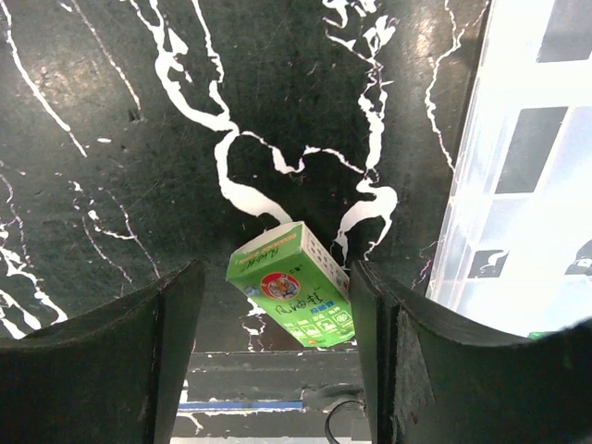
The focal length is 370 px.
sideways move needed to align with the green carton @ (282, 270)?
0.003 metres to the right.
